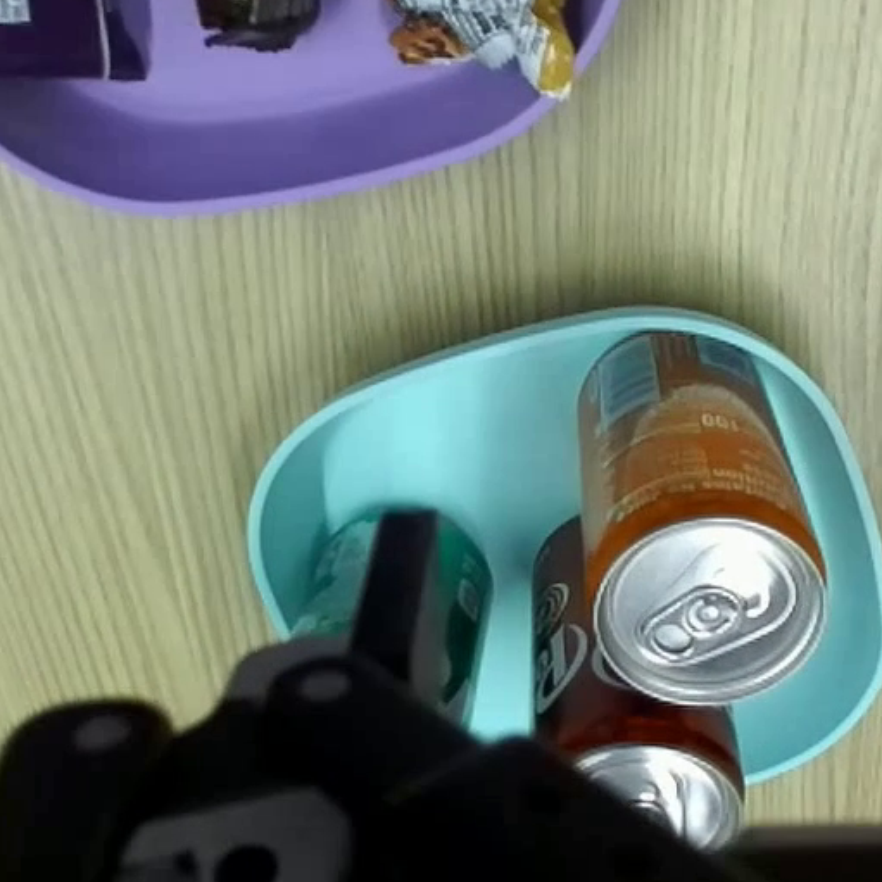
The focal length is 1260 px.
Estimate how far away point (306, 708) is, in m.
0.109
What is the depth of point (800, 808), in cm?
47.9
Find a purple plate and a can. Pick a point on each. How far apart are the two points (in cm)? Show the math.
Purple plate: at (244, 130), depth ≈ 34.0 cm
Can: at (705, 553), depth ≈ 28.5 cm
Difference in the image plane ≈ 15.9 cm
Depth difference = 34.0 − 28.5 = 5.5 cm
Straight-line distance = √(difference in the image plane² + depth difference²) = √(15.9² + 5.5²) = 16.8 cm
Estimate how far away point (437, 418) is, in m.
0.387
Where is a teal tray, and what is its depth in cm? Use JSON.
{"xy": [442, 437], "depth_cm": 39.1}
